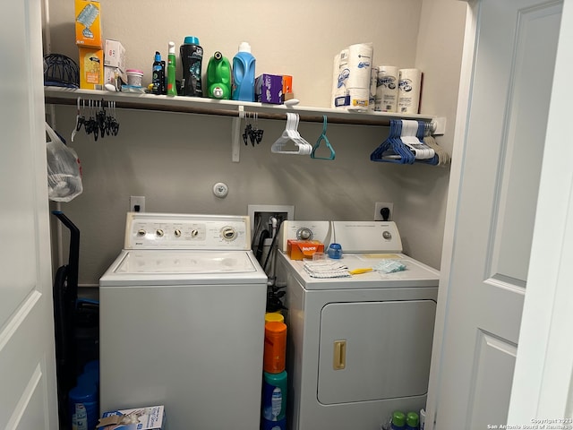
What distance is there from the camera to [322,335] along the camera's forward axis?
173cm

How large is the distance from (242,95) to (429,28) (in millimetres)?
1225

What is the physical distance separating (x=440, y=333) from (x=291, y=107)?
1.30m

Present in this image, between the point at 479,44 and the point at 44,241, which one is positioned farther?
the point at 479,44

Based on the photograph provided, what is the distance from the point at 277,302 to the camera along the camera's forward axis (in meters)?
2.18

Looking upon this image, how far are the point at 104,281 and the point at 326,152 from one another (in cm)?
151

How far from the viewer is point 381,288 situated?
70.0 inches

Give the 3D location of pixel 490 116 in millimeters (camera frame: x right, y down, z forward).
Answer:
(719, -346, 1348)

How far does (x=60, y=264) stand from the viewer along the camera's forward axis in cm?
214

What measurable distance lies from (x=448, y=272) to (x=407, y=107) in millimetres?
1105

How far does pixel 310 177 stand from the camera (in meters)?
2.43

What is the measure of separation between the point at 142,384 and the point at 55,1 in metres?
1.94

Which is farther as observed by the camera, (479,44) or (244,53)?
(244,53)

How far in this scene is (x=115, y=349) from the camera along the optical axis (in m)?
1.58

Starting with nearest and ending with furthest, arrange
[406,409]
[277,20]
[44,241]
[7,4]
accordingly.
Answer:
[7,4], [44,241], [406,409], [277,20]

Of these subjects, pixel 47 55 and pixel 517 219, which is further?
pixel 47 55

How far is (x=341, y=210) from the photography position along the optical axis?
251cm

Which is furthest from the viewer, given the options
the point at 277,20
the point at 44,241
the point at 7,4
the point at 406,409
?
the point at 277,20

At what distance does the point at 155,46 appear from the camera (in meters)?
2.11

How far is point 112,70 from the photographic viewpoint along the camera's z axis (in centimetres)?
188

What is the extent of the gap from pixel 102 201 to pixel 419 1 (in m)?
2.26

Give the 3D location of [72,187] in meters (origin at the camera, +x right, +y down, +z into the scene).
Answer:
(-1.01, -0.13, 1.81)

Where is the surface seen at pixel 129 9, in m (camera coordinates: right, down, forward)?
(-0.84, -1.10, 2.05)
